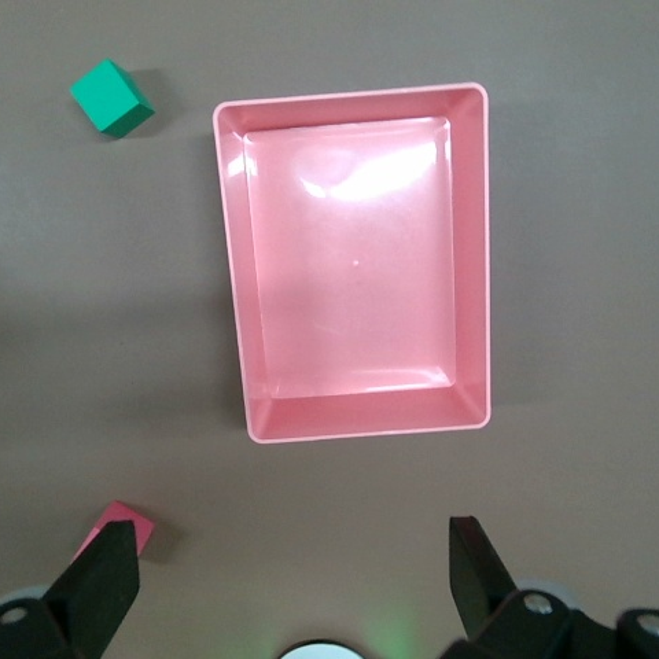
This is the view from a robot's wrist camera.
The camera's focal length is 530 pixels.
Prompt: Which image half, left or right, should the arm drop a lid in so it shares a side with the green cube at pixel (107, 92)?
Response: left

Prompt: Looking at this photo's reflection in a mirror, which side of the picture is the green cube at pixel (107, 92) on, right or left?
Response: right

